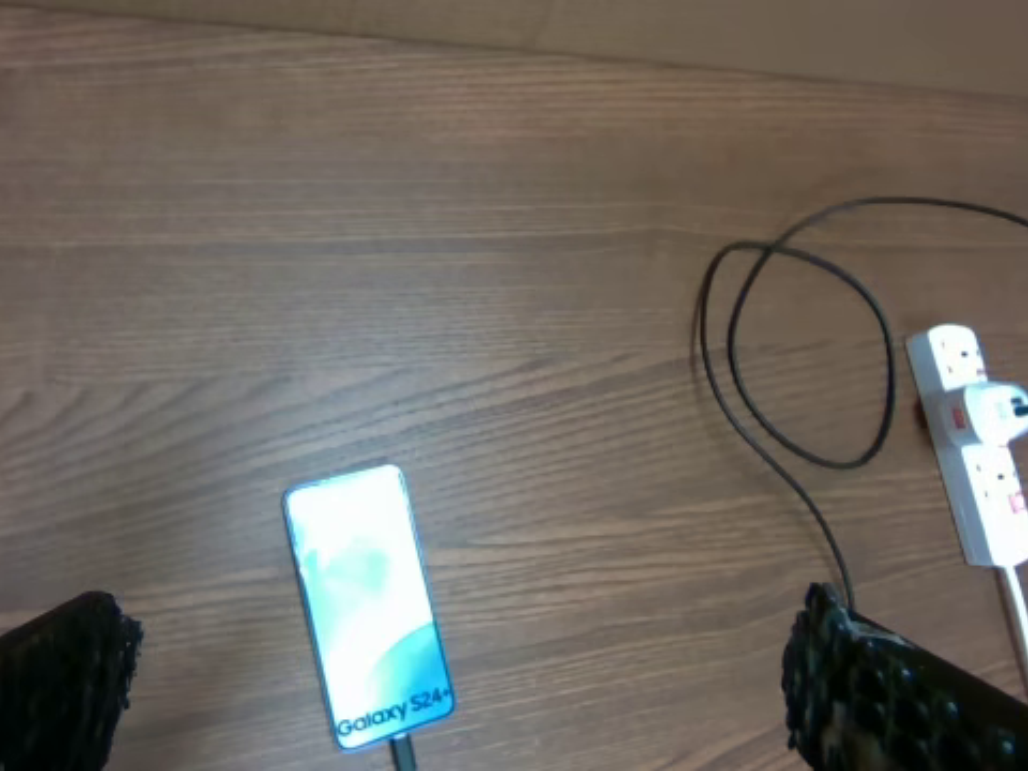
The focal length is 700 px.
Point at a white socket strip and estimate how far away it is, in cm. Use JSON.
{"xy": [992, 517], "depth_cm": 57.7}
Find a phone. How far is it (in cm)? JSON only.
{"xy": [350, 521], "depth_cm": 43.4}
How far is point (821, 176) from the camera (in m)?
0.64
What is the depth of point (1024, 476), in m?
0.64
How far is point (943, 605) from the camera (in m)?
0.57
